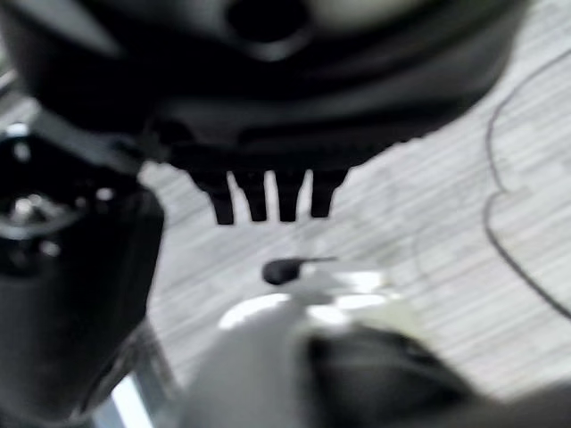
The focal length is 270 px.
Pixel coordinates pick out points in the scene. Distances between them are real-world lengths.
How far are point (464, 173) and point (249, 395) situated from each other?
0.632 meters

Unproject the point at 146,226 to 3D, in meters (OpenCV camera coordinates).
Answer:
(-0.044, 0.001, 0.087)

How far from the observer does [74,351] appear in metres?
0.088

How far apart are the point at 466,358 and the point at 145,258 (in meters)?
0.674

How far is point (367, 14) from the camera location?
43 millimetres

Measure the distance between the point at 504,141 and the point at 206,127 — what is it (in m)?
0.703

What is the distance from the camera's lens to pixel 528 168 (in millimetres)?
542

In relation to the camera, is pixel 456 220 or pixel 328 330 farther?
pixel 456 220

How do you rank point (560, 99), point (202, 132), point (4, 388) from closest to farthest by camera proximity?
1. point (202, 132)
2. point (4, 388)
3. point (560, 99)

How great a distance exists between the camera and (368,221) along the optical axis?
1.995ft

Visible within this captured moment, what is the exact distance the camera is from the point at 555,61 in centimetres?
53.4

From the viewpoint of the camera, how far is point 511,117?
0.553 metres

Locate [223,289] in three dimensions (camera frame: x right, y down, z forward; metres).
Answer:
(-0.152, 0.170, 0.681)

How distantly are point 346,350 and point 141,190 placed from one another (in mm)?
100

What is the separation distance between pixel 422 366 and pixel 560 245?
2.120ft

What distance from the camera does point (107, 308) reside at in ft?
0.299

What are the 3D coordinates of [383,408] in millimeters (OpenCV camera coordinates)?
(32, 60, 86)

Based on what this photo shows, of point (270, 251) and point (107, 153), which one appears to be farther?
point (270, 251)

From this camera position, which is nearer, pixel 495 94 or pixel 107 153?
pixel 107 153

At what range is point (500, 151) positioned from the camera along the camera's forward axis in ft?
1.819

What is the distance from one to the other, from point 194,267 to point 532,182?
30.79 inches

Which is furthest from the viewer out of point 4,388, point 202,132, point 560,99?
point 560,99

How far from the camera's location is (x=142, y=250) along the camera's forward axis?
0.092m
